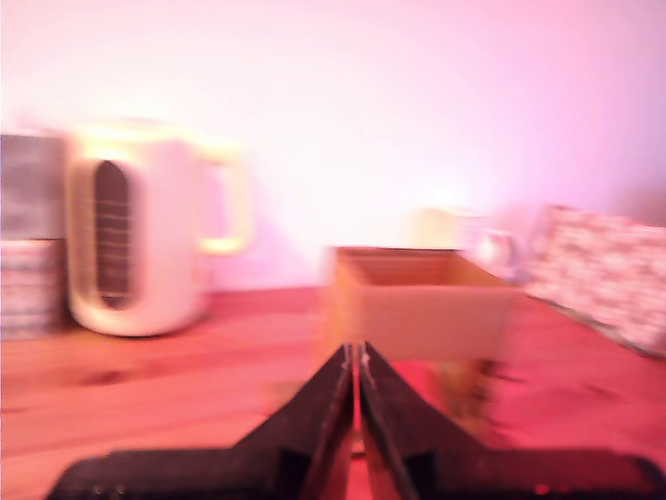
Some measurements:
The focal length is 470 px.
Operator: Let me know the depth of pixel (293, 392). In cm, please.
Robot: The camera is 53.8 centimetres from pixel (293, 392).
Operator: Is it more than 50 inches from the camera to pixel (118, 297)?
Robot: nope
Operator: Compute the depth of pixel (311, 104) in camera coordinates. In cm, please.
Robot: I'd estimate 75.7 centimetres.
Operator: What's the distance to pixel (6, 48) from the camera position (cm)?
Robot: The camera is 59.0 centimetres from pixel (6, 48).
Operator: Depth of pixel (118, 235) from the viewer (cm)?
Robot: It's roughly 55.5 centimetres from the lens.
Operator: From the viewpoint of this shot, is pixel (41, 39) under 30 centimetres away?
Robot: nope
